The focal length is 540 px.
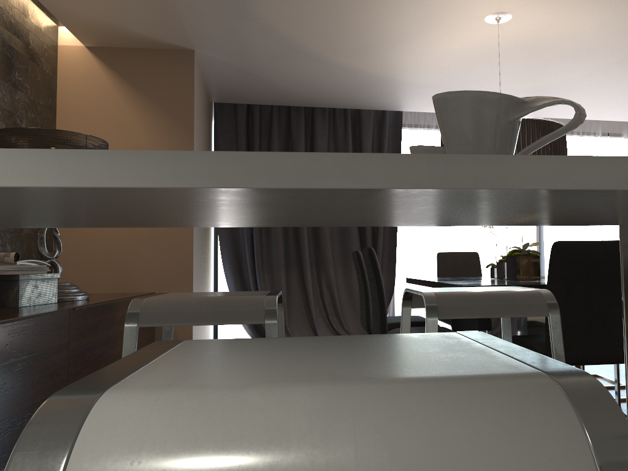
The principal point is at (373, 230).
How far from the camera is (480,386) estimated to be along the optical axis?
1.11ft

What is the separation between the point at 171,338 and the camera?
157 centimetres

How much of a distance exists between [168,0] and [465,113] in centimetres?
315

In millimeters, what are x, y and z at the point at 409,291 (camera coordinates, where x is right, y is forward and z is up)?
(103, 1550, -177)

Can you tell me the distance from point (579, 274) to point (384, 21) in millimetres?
2182

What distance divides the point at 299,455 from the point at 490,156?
0.43 meters

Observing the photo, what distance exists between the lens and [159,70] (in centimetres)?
403

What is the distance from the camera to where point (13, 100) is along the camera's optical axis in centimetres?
334

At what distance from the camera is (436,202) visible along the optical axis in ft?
2.47

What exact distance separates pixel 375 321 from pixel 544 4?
2.26m

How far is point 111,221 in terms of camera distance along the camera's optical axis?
1.01 meters

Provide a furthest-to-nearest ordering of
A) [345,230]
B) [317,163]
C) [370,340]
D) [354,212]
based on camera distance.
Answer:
1. [345,230]
2. [354,212]
3. [317,163]
4. [370,340]

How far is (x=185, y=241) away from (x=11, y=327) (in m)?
1.99

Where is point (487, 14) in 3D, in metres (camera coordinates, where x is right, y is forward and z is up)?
(0.75, 3.55, 1.42)

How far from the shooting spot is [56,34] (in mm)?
3921

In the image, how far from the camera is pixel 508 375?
36 cm

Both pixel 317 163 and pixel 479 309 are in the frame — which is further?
pixel 479 309

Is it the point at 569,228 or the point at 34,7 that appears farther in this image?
the point at 569,228

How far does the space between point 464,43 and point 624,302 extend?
3.15 m

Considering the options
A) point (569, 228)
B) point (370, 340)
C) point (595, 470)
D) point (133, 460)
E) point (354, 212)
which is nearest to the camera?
point (133, 460)

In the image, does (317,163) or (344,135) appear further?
(344,135)

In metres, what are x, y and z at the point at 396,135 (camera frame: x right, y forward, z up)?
(0.26, 6.05, 1.06)

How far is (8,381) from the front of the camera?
6.52ft
